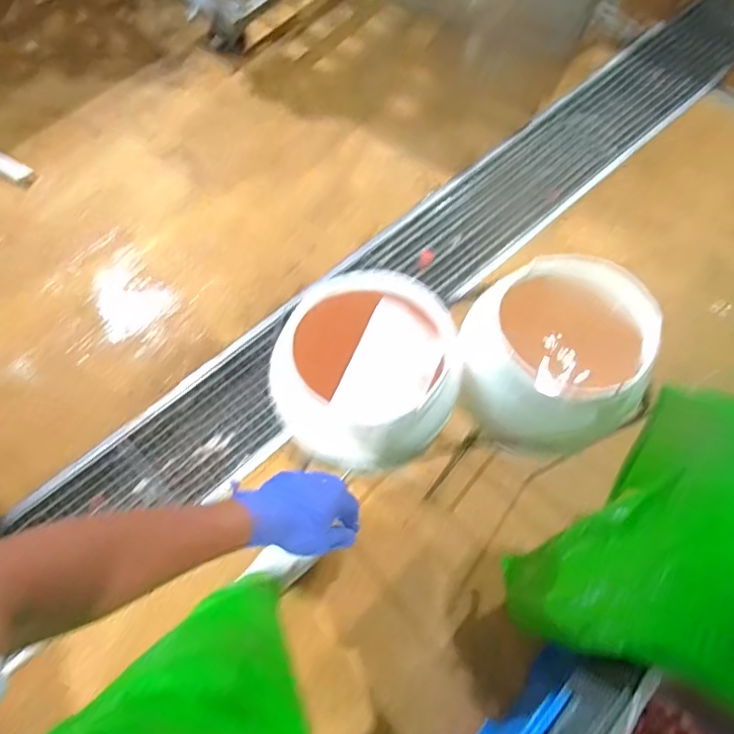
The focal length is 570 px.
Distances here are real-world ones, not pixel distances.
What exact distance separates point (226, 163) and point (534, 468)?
1.11 m

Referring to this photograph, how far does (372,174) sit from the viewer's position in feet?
4.93

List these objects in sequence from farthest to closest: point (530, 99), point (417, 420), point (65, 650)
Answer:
point (530, 99) > point (65, 650) > point (417, 420)

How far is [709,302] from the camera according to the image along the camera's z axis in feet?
4.54

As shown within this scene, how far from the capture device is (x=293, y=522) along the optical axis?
19.65 inches

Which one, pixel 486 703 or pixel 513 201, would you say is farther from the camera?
pixel 513 201

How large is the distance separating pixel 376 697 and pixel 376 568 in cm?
23.3

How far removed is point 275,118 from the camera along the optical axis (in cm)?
156.6

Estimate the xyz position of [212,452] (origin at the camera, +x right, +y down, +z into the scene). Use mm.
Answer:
(-347, 193, 1282)

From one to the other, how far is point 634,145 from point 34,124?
1671 mm

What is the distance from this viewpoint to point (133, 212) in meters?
1.47

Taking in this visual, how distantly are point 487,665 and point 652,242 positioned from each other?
1023 millimetres

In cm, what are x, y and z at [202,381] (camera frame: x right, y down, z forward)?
(-38.4, 3.4, 132.9)

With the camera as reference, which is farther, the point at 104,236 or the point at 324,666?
the point at 104,236

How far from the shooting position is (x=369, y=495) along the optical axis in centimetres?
123.8

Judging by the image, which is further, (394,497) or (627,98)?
(627,98)

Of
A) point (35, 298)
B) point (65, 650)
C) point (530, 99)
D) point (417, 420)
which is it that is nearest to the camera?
point (417, 420)

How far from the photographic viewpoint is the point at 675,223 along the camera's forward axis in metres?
1.37

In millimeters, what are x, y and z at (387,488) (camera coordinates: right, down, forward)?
(45, 267, 1245)

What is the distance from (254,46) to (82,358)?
39.88 inches

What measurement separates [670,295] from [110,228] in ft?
4.61

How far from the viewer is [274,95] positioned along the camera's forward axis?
1589mm

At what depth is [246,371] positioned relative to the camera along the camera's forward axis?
1336 mm
